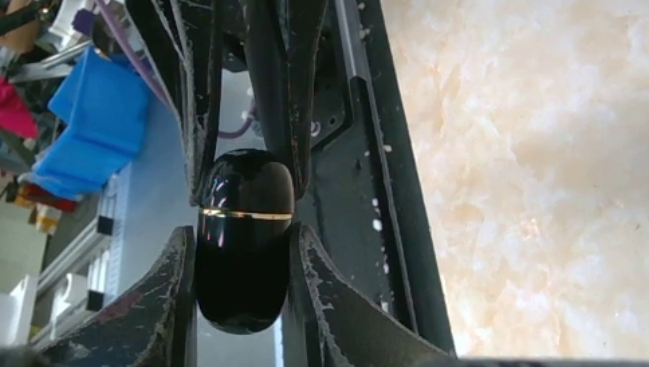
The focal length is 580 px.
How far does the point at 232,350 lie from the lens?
1.714ft

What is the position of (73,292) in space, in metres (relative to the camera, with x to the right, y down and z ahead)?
(-0.376, 0.164, 0.840)

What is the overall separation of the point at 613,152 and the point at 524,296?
0.090 meters

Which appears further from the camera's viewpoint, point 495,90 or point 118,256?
point 118,256

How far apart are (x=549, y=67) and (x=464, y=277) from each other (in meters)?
0.138

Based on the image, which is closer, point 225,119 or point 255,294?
point 255,294

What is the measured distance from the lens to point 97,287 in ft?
2.713

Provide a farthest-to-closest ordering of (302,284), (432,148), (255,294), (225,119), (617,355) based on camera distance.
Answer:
(225,119), (432,148), (617,355), (255,294), (302,284)

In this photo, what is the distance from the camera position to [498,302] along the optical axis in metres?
0.344

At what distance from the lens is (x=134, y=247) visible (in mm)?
763

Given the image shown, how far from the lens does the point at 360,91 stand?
1.645 feet

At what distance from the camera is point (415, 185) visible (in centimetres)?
42.4

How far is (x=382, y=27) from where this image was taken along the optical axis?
0.506 metres

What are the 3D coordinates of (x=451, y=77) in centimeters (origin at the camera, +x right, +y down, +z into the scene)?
(9.0, -7.7, 42.4)

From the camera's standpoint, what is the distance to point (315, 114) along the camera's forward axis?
52.4 cm

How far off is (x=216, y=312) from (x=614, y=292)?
236mm

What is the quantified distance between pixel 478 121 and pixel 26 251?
4.746 m

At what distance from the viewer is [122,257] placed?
0.785 metres

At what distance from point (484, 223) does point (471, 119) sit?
0.241 ft

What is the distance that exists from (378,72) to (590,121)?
201 millimetres

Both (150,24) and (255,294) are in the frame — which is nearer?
(255,294)

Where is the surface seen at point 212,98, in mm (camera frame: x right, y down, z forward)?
(-29, -22, 147)

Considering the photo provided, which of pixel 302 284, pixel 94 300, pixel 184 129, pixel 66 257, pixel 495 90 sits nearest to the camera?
pixel 302 284
